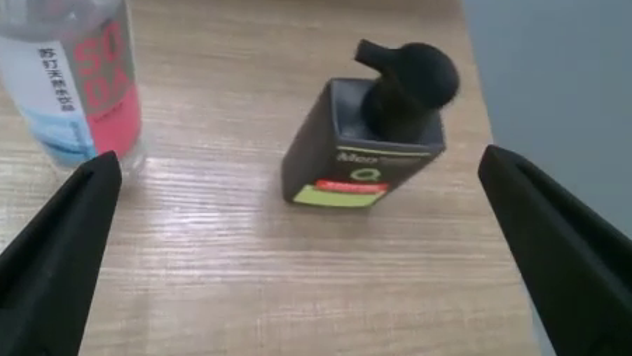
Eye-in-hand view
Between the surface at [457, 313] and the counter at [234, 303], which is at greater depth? The surface at [457, 313].
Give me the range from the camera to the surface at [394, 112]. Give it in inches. The depth is 7.9 inches.
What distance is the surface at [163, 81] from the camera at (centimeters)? Around 31.5 centimeters.
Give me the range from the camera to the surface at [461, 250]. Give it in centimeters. Depth: 34.1 centimeters.
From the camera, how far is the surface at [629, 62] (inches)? Roughly 66.5 inches.
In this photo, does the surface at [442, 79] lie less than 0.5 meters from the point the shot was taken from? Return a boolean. True
